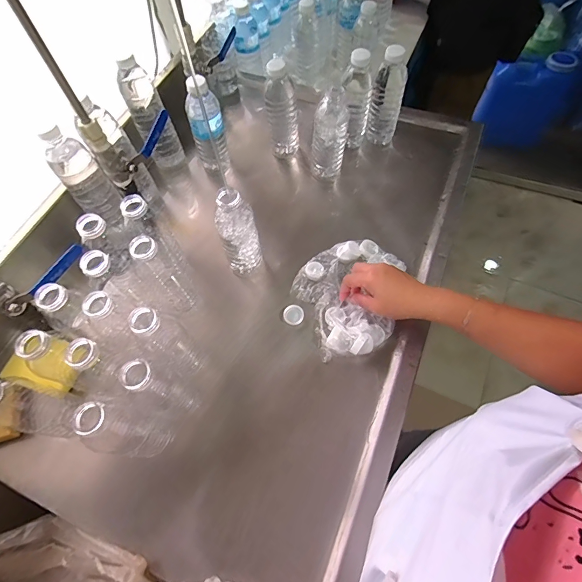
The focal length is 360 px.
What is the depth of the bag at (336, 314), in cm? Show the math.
Edge pixels: (347, 240), (347, 355)
Physical size ≈ 18.2 cm
Size in the image = 355 − 240 = 115 px
Depth = focal length × physical size / size in the image = 360 × 18.2 / 115 = 57.0 cm
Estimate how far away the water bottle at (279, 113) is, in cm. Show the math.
Edge pixels: (273, 57), (292, 158)
Physical size ≈ 18.7 cm
Size in the image = √((292 − 273)² + (158 − 57)²) = 103 px
Depth = focal length × physical size / size in the image = 360 × 18.7 / 103 = 65.4 cm
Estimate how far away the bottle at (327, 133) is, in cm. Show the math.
Edge pixels: (335, 84), (324, 180)
Physical size ≈ 16.9 cm
Size in the image = √((335 − 324)² + (180 − 84)²) = 97 px
Depth = focal length × physical size / size in the image = 360 × 16.9 / 97 = 62.7 cm
